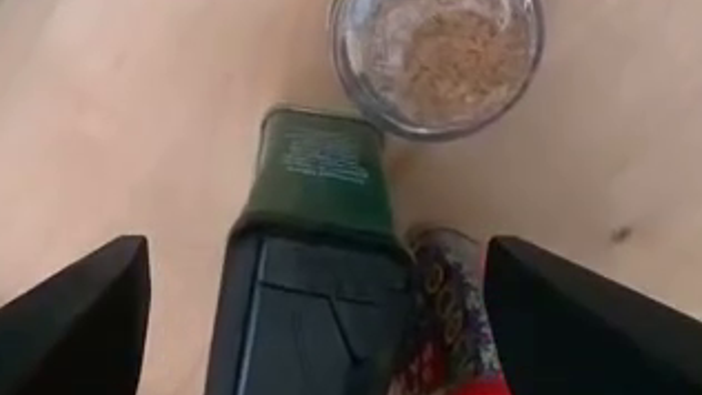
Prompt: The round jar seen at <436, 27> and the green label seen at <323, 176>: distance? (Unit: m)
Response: 0.035m

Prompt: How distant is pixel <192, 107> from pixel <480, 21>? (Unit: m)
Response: 0.090m

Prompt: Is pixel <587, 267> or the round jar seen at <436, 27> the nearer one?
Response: the round jar seen at <436, 27>

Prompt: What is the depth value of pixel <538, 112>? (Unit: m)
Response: 0.192m

